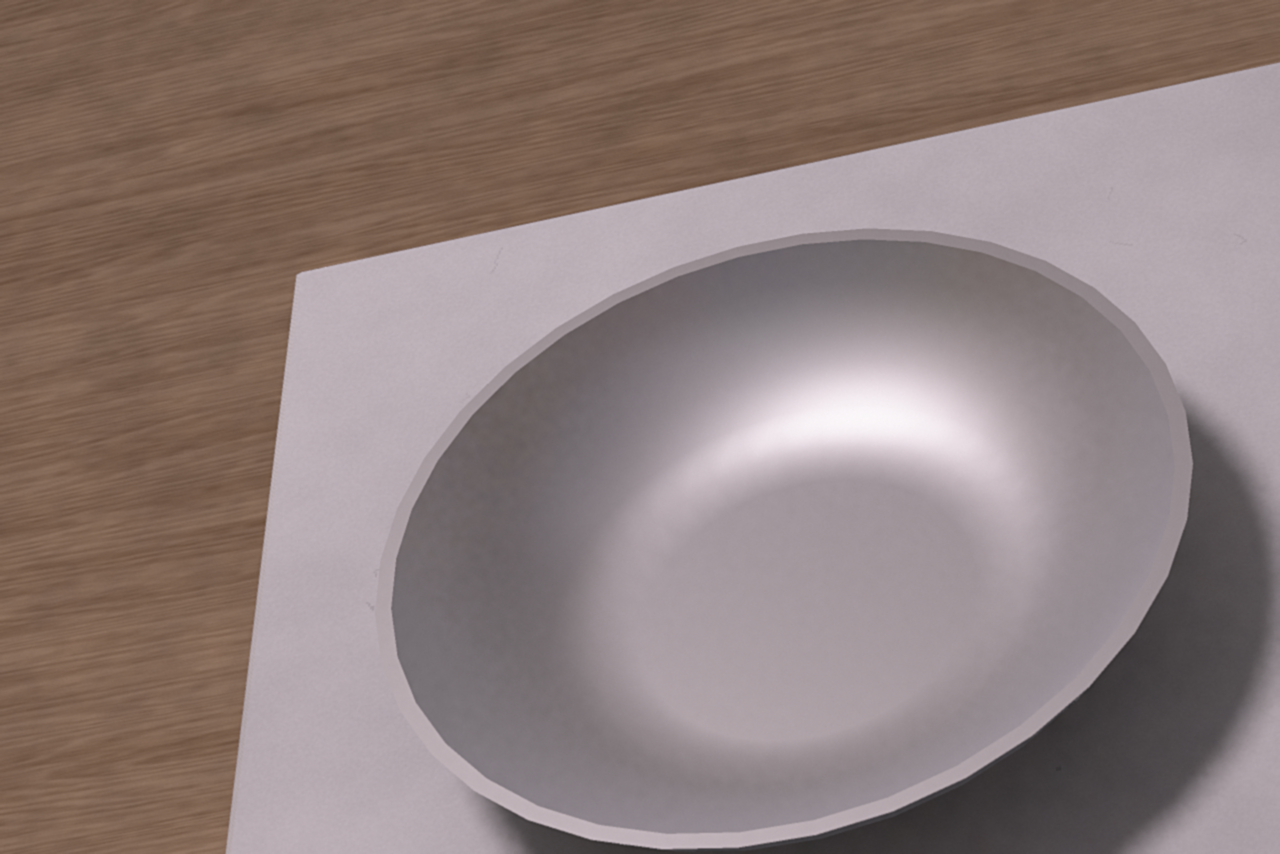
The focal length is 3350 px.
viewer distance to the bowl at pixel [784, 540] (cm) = 61
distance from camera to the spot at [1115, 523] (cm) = 58
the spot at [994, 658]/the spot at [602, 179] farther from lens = spot at [602, 179]
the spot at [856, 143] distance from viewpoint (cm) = 215
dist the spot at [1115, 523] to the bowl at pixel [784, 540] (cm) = 6
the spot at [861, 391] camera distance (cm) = 63
